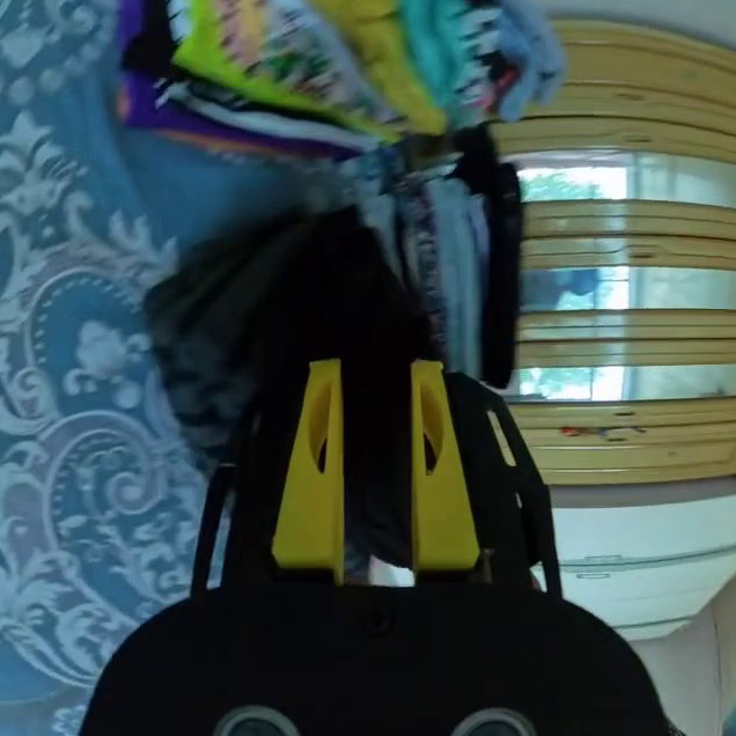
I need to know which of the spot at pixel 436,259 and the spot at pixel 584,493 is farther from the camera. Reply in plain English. Between the spot at pixel 436,259 and the spot at pixel 584,493, the object deeper in the scene is the spot at pixel 584,493.
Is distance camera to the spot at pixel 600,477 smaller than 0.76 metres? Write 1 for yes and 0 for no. 0
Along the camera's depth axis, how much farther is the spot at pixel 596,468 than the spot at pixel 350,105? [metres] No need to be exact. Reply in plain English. Compared with the spot at pixel 350,105, the spot at pixel 596,468 is farther from the lens by 1.05 metres.
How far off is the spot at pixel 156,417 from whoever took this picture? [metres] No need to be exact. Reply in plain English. The depth of the spot at pixel 156,417 is 0.23 metres.
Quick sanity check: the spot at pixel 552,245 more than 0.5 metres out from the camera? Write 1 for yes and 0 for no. 1
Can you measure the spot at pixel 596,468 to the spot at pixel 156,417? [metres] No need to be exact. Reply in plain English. The 3D distance between the spot at pixel 596,468 and the spot at pixel 156,417 comes to 1.74 metres.
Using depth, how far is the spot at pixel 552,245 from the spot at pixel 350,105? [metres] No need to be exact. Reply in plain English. The spot at pixel 552,245 and the spot at pixel 350,105 are 1.06 metres apart.
